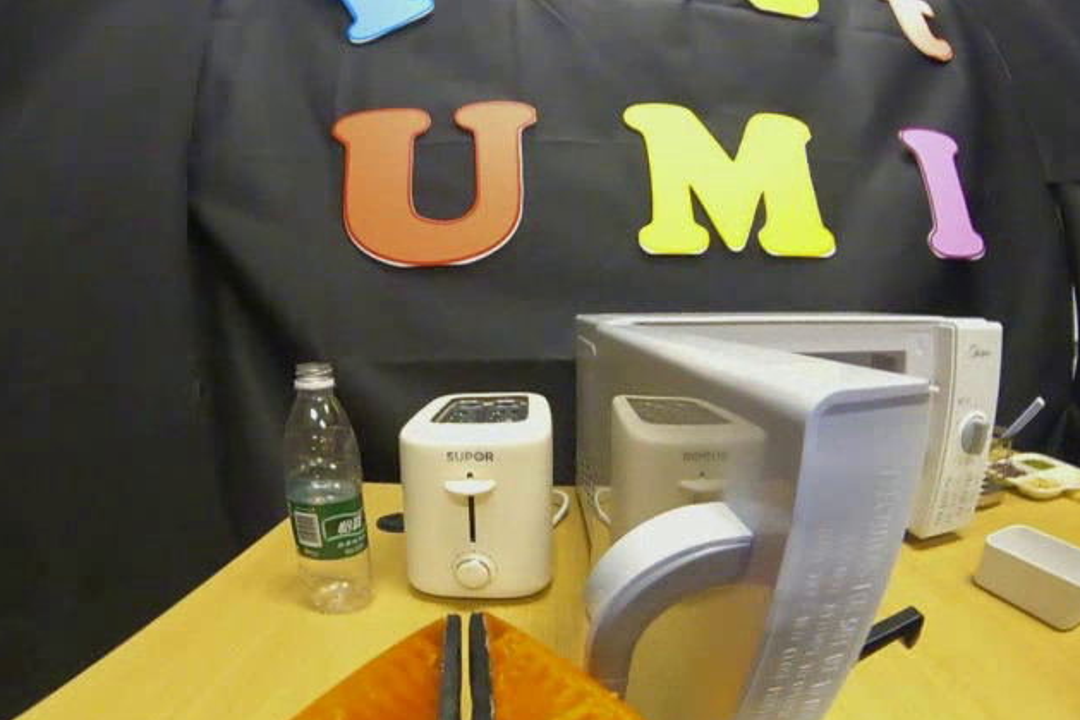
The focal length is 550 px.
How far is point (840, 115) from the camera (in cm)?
67.2
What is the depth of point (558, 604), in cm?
37.9
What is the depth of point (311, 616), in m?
0.36
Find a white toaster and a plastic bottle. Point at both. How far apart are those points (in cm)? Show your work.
White toaster: at (478, 435), depth ≈ 37.5 cm
Plastic bottle: at (318, 432), depth ≈ 36.5 cm
Offset in the image plane ≈ 11.0 cm
Depth offset = 37.5 - 36.5 = 1.0 cm
Total distance = sqrt(offset in the image plane^2 + depth offset^2) = sqrt(11.0^2 + 1.0^2) = 11.0 cm
